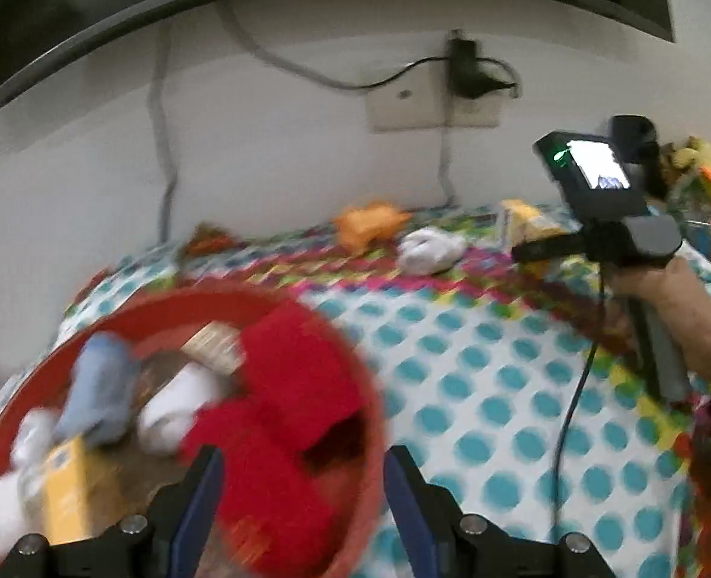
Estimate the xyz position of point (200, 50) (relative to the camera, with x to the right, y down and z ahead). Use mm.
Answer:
(-161, -285, 337)

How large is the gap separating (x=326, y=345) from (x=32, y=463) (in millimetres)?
244

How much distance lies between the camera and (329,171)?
452mm

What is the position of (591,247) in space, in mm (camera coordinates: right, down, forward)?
(175, -38, 234)

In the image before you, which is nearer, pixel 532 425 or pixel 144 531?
pixel 144 531

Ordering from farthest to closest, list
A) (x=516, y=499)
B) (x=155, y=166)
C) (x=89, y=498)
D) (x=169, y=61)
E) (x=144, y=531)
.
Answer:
1. (x=155, y=166)
2. (x=169, y=61)
3. (x=516, y=499)
4. (x=89, y=498)
5. (x=144, y=531)

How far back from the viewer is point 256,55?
35.5 cm

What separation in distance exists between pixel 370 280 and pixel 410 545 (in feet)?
0.989

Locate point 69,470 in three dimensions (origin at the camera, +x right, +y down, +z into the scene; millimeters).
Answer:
(-167, 101, 150)

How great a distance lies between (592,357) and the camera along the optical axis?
0.261 metres

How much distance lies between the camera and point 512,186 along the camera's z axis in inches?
19.45

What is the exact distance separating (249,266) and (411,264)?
0.602ft

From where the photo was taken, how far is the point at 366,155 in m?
0.447

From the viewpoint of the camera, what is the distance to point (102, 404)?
21.3 cm

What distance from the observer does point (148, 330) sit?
0.323 metres

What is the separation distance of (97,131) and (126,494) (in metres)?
0.422

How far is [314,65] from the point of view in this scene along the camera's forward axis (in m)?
0.374

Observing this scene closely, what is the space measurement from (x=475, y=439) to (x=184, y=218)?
0.427 metres

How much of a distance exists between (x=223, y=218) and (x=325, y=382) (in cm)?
33.3

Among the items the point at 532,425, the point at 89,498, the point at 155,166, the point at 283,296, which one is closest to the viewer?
the point at 89,498

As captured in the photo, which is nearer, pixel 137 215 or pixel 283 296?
pixel 283 296

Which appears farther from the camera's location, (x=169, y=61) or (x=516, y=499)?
(x=169, y=61)

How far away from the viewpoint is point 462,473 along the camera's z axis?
0.197m
